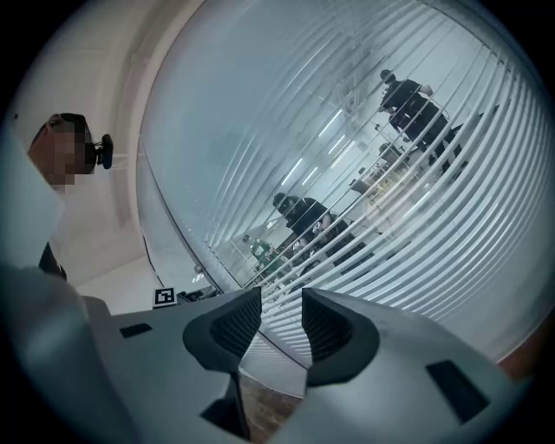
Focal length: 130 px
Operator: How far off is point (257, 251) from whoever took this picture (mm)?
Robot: Close to 307 mm.
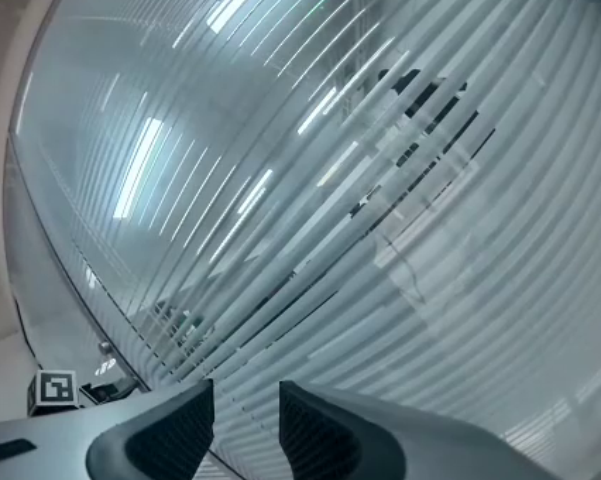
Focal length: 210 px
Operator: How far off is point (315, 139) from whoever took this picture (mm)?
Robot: Close to 197 mm.
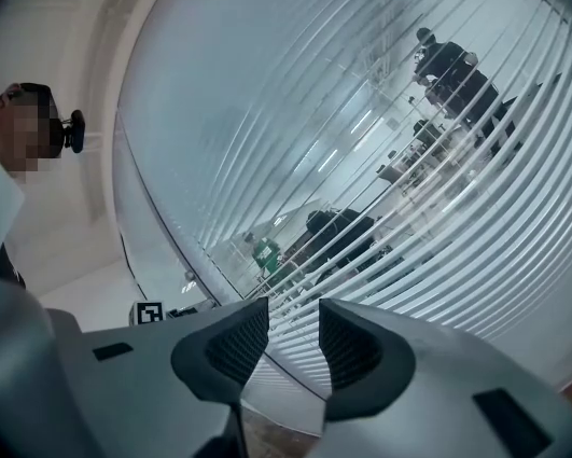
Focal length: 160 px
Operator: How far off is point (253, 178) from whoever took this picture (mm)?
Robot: Close to 277 mm.
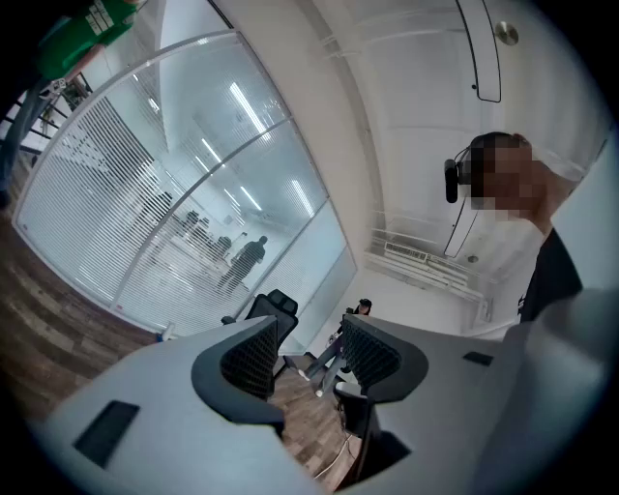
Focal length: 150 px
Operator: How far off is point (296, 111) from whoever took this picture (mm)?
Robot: Close to 1061 mm.
